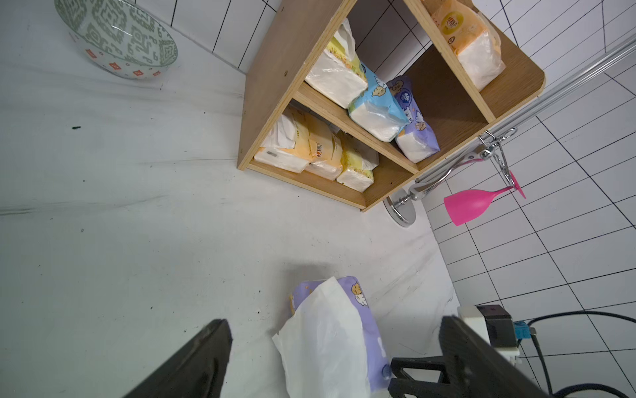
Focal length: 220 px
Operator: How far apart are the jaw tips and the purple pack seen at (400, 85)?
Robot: 434 mm.
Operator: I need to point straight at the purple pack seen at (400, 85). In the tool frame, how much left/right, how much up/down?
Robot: Right 137 mm, up 79 mm.
